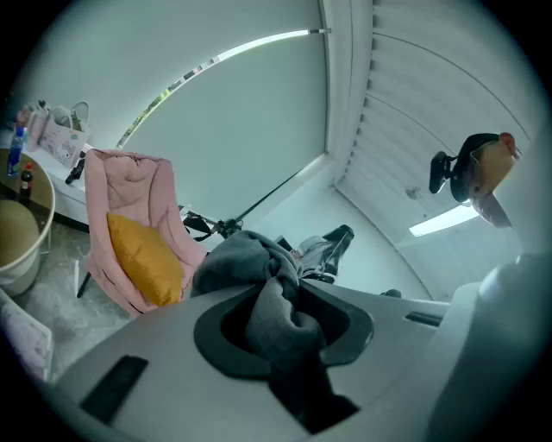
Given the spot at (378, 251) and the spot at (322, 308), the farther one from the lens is the spot at (378, 251).
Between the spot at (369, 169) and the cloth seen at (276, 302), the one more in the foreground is the cloth seen at (276, 302).
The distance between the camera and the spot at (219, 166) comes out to 3.7 feet.
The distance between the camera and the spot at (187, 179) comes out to 3.4 feet.
